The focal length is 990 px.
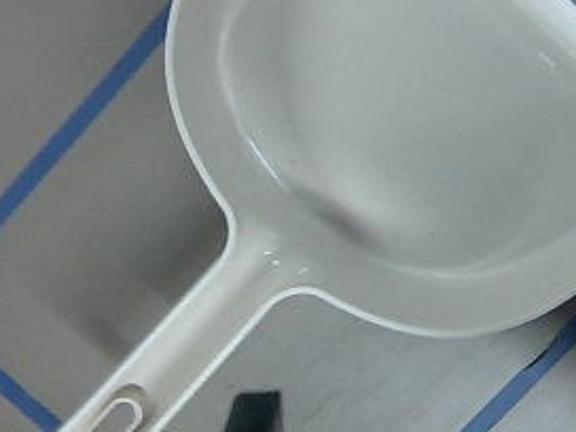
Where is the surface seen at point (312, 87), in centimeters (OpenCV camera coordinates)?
(1.1, -5.8, 44.8)

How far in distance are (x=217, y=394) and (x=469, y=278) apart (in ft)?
0.434

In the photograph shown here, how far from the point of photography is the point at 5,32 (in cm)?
46.3

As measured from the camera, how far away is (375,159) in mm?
450

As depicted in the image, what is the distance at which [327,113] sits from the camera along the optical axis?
0.449 m

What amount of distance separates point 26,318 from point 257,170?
0.133 meters

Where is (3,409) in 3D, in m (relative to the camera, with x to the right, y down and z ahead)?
(-0.136, 0.093, 0.493)

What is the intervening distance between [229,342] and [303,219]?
80 mm

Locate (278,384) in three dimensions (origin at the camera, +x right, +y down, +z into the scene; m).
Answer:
(-0.004, 0.080, 0.476)

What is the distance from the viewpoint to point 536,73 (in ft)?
1.423

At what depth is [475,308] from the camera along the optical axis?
456 mm

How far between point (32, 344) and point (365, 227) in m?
0.168

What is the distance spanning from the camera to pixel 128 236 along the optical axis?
47.2cm

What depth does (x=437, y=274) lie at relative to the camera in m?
0.455

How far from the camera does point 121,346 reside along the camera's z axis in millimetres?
481

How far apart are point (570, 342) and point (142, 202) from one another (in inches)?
8.28

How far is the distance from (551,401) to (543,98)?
0.143 m

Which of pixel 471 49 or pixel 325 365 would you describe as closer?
pixel 471 49

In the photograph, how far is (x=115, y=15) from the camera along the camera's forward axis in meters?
0.457

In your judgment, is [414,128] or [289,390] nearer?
[414,128]

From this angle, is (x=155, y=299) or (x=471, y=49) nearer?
(x=471, y=49)
